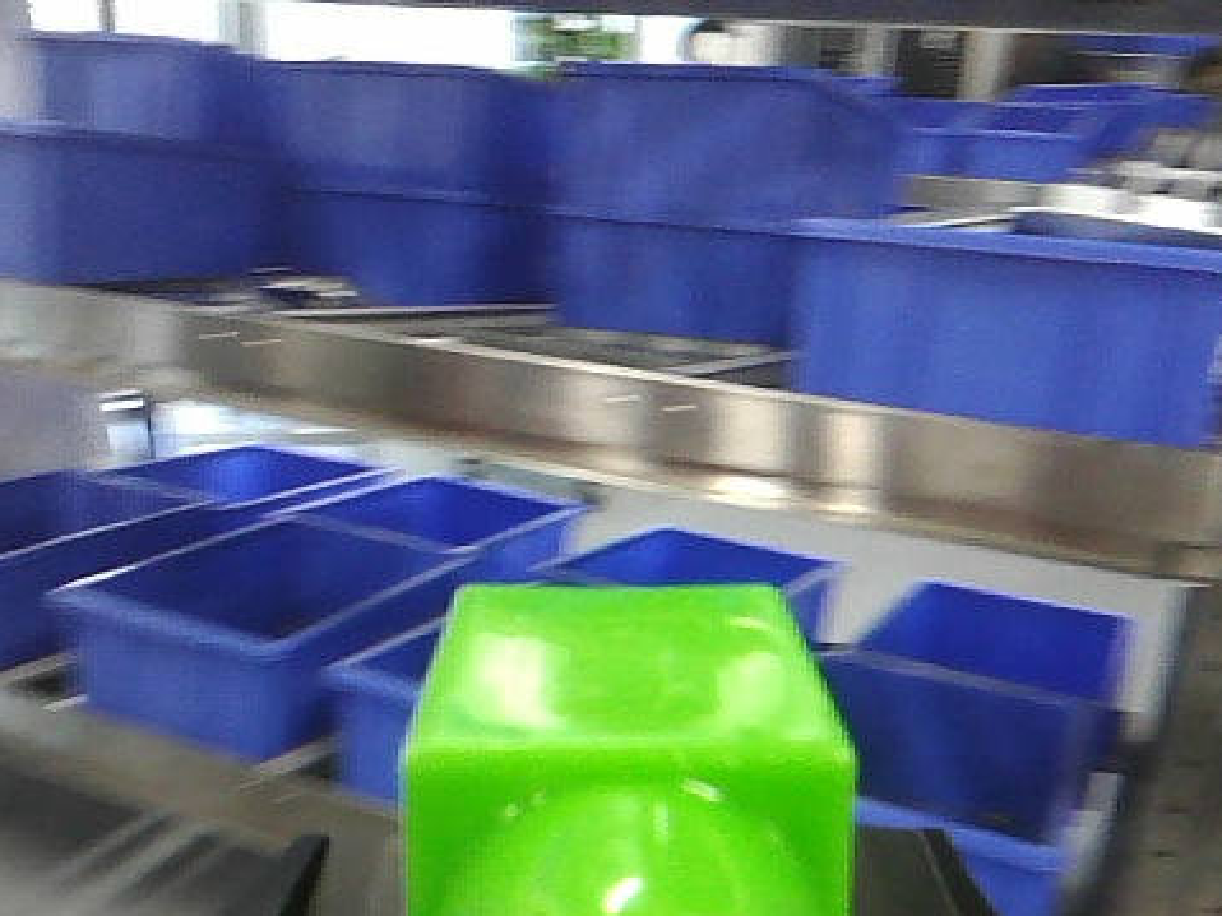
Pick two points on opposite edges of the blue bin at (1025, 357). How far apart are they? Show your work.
Physical span ≈ 15.6 cm
Edges: (1020, 424), (1036, 236)
Span in pixels = √((1036 − 1020)² + (424 − 236)²) = 189 px
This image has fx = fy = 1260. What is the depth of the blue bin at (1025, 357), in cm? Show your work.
Distance from the camera = focal length × physical span ÷ span in pixels = 1260 × 15.6 ÷ 189 = 104.0 cm
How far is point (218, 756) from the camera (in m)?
1.73
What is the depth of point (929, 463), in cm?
103.3
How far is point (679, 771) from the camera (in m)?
0.09
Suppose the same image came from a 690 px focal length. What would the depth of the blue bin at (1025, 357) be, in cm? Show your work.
Distance from the camera = focal length × physical span ÷ span in pixels = 690 × 15.6 ÷ 189 = 57.0 cm
